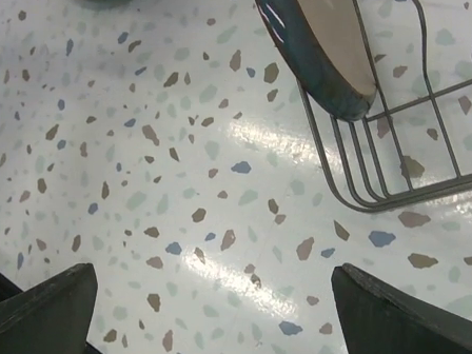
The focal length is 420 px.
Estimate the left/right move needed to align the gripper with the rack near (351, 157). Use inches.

Right: 4.3 in

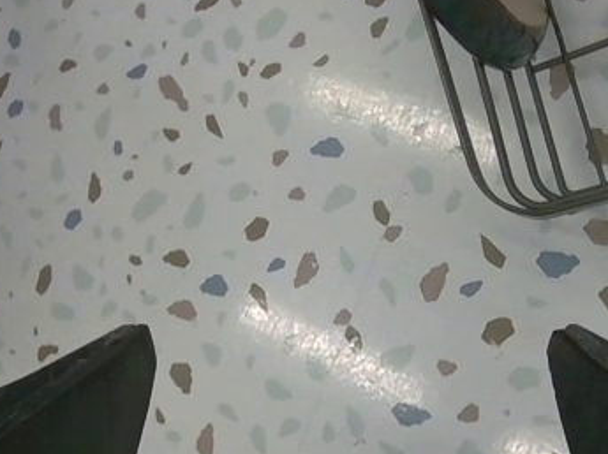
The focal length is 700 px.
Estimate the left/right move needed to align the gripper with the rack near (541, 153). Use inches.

Right: 3.5 in

